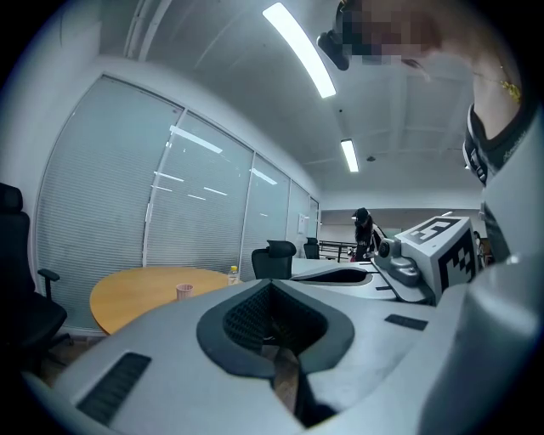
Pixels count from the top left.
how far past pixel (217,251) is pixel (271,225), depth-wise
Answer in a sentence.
Along the viewing axis, pixel (271,225) lies beyond pixel (217,251) by 2.5 feet.

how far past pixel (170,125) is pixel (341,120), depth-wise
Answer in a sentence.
Along the viewing axis, pixel (341,120) lies beyond pixel (170,125) by 4.2 feet.

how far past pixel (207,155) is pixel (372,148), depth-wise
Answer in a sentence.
Along the viewing axis, pixel (372,148) lies beyond pixel (207,155) by 4.4 feet.

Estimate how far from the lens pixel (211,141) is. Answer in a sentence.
Pixel (211,141) lies at roughly 4.3 feet from the camera.

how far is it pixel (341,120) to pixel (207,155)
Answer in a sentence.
The distance of pixel (341,120) from pixel (207,155) is about 9.2 feet.

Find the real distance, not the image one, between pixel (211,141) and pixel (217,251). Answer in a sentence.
The segment joining pixel (211,141) and pixel (217,251) has a length of 4.3 feet.

